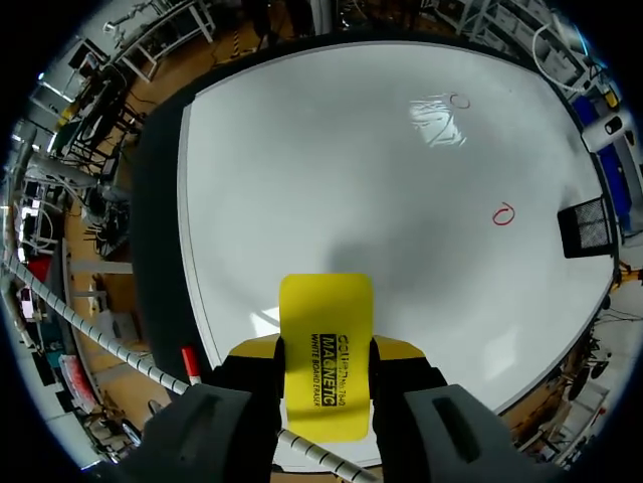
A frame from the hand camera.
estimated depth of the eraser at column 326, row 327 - 9.6 centimeters
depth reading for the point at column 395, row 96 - 20.0 centimeters
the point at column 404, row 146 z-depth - 19.2 centimeters
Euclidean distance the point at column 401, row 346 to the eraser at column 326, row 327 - 3.7 centimeters
